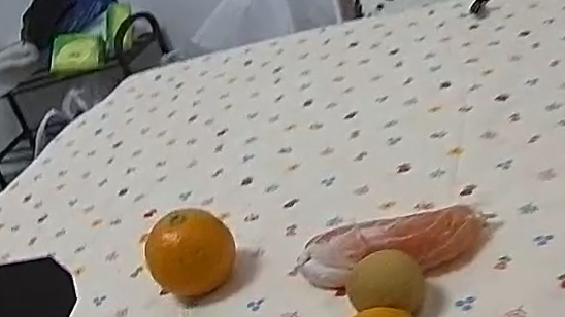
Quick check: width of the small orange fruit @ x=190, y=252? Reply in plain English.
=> Approximately 3.9 centimetres.
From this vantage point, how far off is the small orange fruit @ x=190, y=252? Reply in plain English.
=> About 30.6 centimetres.
